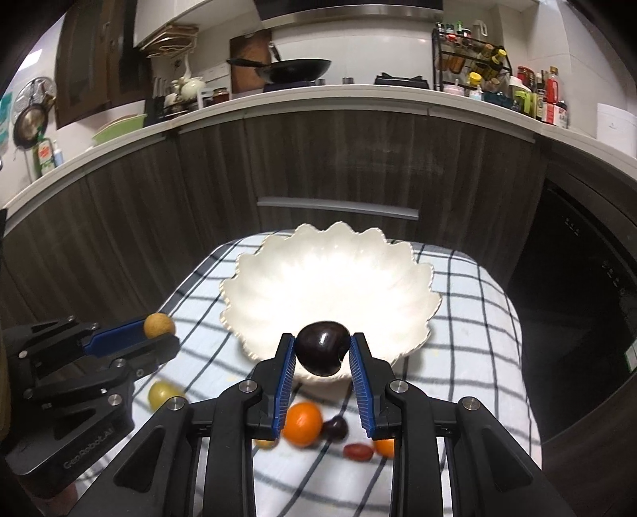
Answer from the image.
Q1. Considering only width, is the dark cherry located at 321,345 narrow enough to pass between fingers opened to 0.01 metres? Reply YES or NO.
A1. NO

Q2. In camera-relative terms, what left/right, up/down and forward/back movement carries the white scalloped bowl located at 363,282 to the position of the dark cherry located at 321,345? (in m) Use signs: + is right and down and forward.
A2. (-0.066, 0.018, -0.280)

